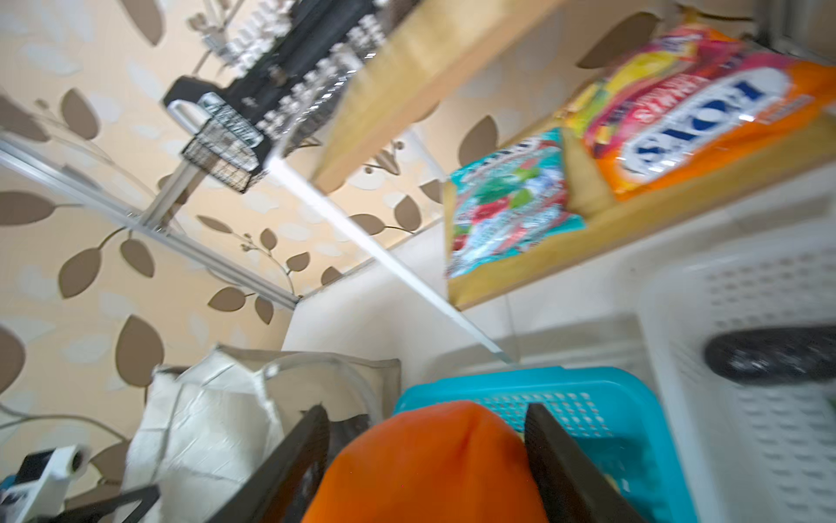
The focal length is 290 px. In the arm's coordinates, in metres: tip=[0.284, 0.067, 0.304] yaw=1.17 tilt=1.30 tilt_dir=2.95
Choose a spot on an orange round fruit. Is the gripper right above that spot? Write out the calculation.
Orange round fruit: at (425, 484)
Where the gripper would land: (424, 421)
Error right in the picture ~ 0.011 m
Error up in the picture ~ -0.018 m
Picture right, in the arm's axes = (cos(yaw), sin(yaw)) = (cos(1.17), sin(1.17)) = (0.390, 0.921)
Picture up, in the arm's axes = (-sin(yaw), cos(yaw)) = (-0.921, 0.390)
Move = error right * picture right + error up * picture up = 0.011 * (0.390, 0.921) + (-0.018) * (-0.921, 0.390) = (0.021, 0.003) m
Goal = tip + move = (0.284, 0.067) + (0.021, 0.003) = (0.305, 0.070) m
Length of the move = sqrt(0.021**2 + 0.003**2) = 0.021 m
Lined up (within 0.02 m)? 0.021 >= 0.02, so no
